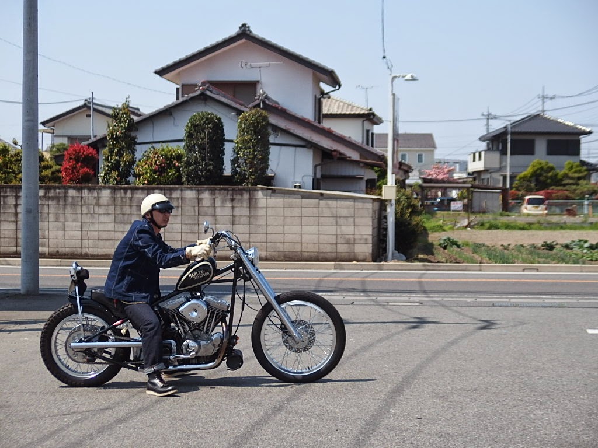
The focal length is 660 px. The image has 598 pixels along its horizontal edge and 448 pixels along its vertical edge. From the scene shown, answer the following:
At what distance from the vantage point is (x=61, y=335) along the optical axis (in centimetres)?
514

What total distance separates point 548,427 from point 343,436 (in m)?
1.33

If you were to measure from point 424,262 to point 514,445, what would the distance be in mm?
12796

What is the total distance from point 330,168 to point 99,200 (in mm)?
10144

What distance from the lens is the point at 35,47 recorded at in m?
9.89

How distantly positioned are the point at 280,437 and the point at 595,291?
9026 millimetres

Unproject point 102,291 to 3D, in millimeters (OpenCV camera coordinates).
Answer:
(-1526, 528, 5160)

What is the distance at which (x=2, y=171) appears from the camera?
64.8 feet

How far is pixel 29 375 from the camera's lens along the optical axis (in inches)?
219

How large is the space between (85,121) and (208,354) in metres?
38.2

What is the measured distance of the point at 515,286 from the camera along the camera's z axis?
12.1 metres

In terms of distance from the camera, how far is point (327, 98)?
34.3m

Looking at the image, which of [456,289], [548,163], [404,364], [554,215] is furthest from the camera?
[548,163]

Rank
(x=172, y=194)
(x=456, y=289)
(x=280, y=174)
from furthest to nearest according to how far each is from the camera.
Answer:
(x=280, y=174) → (x=172, y=194) → (x=456, y=289)

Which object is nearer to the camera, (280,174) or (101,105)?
(280,174)

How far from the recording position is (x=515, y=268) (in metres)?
15.5

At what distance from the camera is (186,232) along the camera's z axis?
16812 millimetres

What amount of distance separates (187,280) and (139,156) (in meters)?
17.9

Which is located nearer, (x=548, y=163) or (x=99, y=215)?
(x=99, y=215)

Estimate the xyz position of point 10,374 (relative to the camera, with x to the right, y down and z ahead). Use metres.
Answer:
(-2.43, 1.27, 5.60)

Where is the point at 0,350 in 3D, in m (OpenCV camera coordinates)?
(-2.91, 1.24, 6.48)

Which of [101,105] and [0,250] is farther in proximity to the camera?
[101,105]

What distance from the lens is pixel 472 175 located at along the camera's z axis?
66.2 metres
